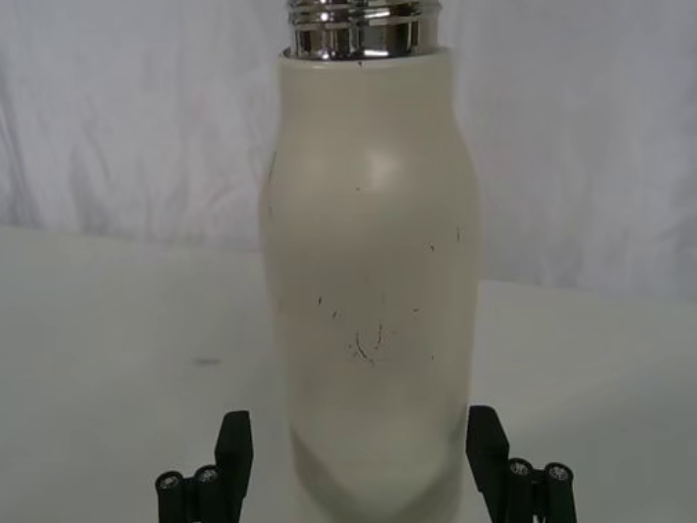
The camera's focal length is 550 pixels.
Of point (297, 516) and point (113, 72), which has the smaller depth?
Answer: point (297, 516)
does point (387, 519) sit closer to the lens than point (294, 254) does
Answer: no
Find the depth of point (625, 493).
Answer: 26.1 centimeters
